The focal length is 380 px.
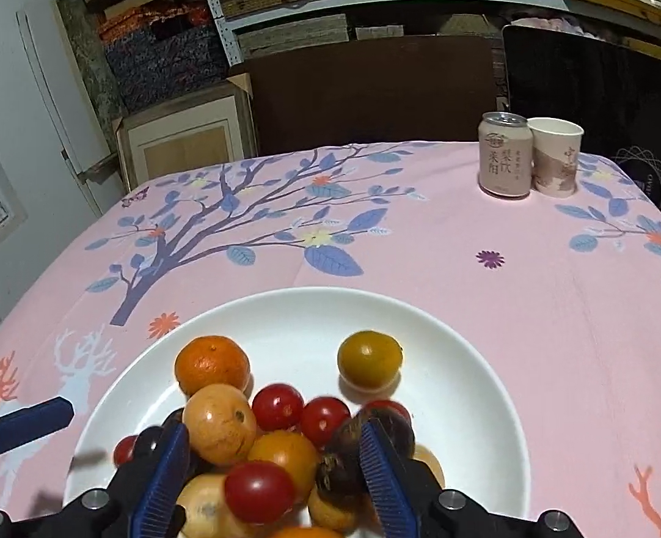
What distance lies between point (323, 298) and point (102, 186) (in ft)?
5.174

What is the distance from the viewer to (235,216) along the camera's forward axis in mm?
465

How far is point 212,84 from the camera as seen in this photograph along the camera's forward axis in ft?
4.191

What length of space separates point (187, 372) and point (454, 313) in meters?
0.196

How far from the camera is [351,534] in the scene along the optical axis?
15.3cm

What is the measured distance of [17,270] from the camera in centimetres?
103.7

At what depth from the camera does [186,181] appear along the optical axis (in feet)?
2.018

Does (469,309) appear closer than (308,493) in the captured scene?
No

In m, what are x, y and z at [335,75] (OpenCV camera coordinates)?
(0.036, -0.662, 1.165)

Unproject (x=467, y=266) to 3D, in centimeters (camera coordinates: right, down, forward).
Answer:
(12.1, -0.5, 32.0)

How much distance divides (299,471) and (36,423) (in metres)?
0.141

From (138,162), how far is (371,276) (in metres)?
1.452

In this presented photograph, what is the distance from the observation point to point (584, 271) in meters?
0.290

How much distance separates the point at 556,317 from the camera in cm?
25.6

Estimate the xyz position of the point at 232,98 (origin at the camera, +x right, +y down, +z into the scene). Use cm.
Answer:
(-32.6, -62.8, 122.9)

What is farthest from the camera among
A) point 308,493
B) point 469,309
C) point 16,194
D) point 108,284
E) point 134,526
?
point 16,194

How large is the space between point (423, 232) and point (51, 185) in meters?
1.455

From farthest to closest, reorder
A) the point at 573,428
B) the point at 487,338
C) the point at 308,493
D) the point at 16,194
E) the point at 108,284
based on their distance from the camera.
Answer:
1. the point at 16,194
2. the point at 108,284
3. the point at 487,338
4. the point at 573,428
5. the point at 308,493

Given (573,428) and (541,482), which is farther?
(573,428)

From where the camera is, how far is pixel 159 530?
67 mm

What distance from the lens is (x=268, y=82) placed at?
48.09 inches

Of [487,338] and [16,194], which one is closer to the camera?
[487,338]

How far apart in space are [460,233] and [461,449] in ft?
0.764
